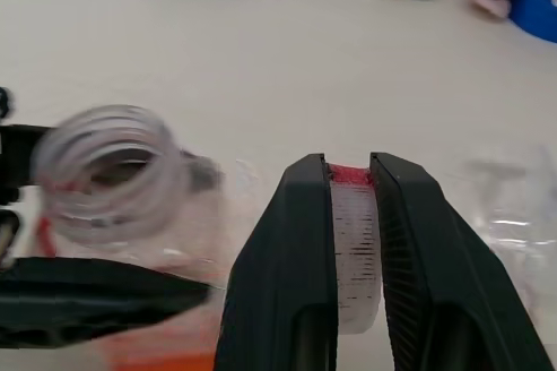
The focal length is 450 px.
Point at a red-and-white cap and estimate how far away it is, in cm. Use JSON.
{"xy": [351, 240], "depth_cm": 8.7}
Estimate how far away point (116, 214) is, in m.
0.113
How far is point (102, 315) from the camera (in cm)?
10.9
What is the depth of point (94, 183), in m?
0.118
